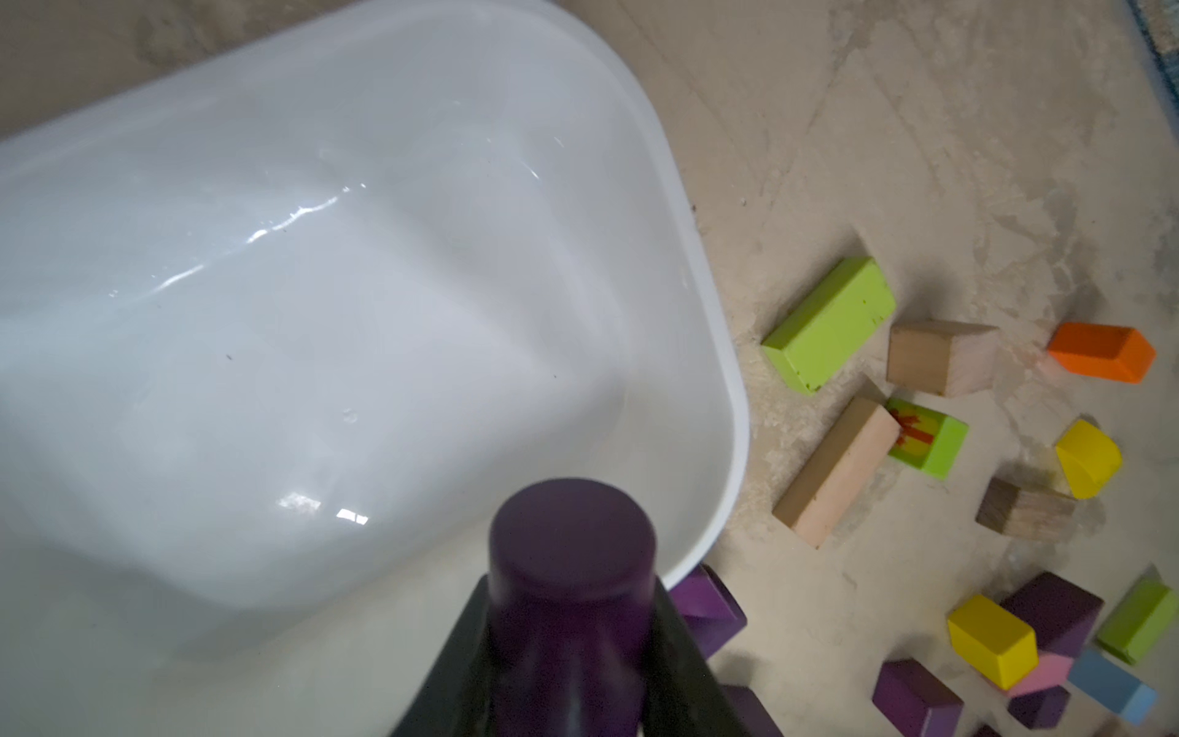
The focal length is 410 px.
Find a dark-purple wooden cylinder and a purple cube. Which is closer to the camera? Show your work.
Dark-purple wooden cylinder: at (571, 579), depth ≈ 6.5 cm
Purple cube: at (915, 699), depth ≈ 24.9 cm
Depths: 6.5 < 24.9
Closer to the camera: dark-purple wooden cylinder
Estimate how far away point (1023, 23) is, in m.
0.203
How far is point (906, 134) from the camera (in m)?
0.198
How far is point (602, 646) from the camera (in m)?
0.066
